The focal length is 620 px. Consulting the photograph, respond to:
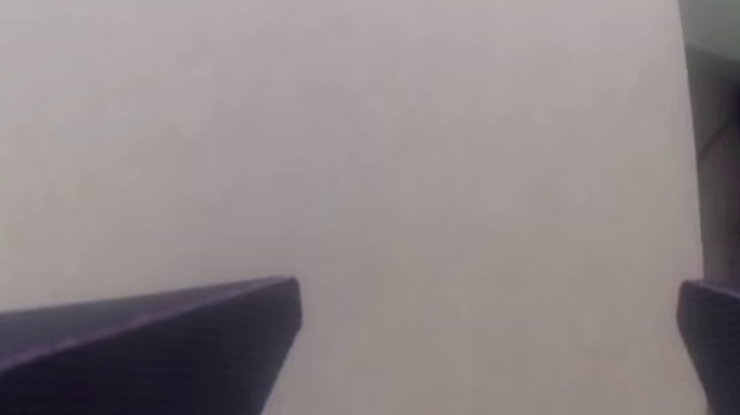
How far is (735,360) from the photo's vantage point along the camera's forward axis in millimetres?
79

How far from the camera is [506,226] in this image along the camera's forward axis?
268mm

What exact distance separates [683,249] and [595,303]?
62mm

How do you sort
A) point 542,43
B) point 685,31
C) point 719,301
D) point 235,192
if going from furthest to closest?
point 685,31
point 542,43
point 235,192
point 719,301

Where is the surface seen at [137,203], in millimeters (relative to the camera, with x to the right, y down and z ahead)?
(-94, 0, 235)

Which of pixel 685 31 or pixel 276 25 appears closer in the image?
pixel 276 25

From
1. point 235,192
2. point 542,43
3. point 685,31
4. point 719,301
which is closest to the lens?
point 719,301

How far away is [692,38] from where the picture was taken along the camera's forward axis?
117.7cm

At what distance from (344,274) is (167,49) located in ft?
0.394

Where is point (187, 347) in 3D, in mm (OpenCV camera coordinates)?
(-24, 19, 78)

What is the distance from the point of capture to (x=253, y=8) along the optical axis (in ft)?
0.846

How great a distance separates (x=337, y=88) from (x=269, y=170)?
4.6 cm

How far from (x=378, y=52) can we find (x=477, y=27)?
5.1 centimetres

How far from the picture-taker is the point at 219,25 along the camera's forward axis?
0.254 meters

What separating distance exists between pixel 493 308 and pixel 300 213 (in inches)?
3.59

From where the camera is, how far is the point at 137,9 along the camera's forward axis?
246 millimetres

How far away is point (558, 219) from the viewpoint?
0.273 m

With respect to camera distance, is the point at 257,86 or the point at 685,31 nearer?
the point at 257,86

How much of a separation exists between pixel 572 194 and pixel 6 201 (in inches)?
9.91

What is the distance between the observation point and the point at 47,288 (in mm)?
222

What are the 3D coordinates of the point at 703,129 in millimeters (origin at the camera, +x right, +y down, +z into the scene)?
(795, -178, 1317)

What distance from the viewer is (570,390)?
26.1cm
